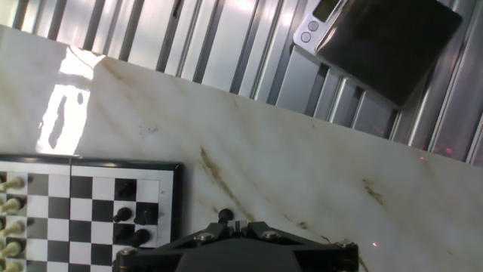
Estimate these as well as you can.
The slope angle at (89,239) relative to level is 2°.
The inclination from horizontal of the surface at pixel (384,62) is 2°.
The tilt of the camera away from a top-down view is 4°.
